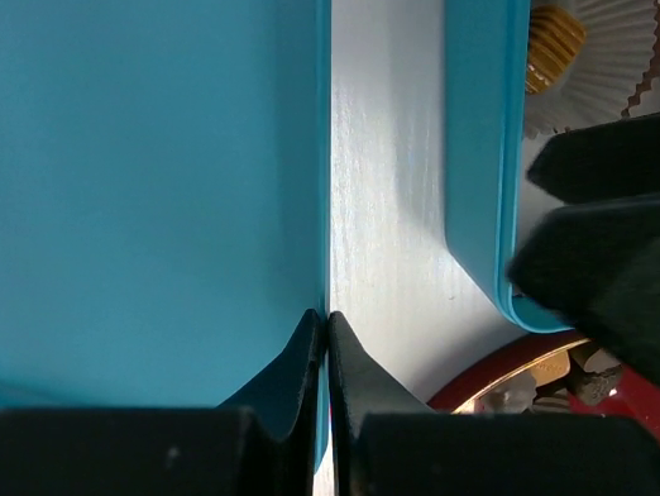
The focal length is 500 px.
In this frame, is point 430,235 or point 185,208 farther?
point 430,235

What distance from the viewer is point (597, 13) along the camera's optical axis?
0.598 ft

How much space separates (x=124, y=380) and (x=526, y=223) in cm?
19.1

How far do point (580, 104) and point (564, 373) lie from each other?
0.142m

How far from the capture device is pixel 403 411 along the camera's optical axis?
0.258 ft

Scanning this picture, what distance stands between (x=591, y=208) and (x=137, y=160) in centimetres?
15.1

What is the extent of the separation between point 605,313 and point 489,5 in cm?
12.2

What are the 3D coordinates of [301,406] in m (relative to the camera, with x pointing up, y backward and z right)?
(-0.025, -0.078, -0.004)

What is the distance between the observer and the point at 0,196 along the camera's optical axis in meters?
0.187

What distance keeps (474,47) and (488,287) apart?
8.7 cm

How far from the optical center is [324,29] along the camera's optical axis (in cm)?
15.3

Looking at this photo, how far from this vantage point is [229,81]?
160 millimetres

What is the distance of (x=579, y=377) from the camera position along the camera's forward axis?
0.259 metres

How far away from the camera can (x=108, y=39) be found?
0.530 ft

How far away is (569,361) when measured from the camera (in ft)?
0.846

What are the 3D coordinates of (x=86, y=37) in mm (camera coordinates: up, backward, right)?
(69, -162, -79)

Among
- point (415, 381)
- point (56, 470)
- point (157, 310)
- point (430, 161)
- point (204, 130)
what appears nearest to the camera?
point (56, 470)

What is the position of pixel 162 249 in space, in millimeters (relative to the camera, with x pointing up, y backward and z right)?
(-1, -184, -62)

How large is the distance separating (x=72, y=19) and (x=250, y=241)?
0.300 ft

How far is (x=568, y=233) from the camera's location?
65mm

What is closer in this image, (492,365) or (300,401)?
(300,401)

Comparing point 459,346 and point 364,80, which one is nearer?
point 364,80

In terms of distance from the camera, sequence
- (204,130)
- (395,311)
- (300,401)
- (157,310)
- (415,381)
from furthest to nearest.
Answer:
(415,381) → (395,311) → (157,310) → (204,130) → (300,401)
